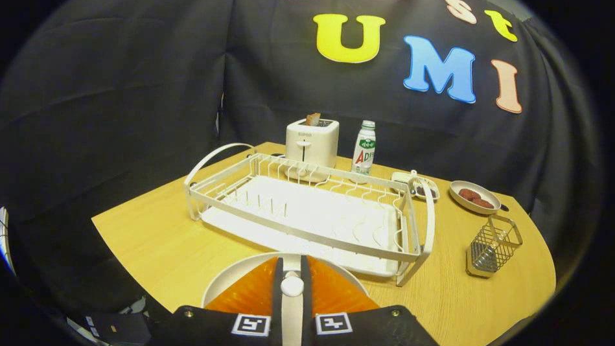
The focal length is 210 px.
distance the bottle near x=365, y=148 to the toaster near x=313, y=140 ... 14.3 centimeters
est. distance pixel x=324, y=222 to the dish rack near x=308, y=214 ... 4.1 centimeters
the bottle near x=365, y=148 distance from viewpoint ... 54.7 centimeters
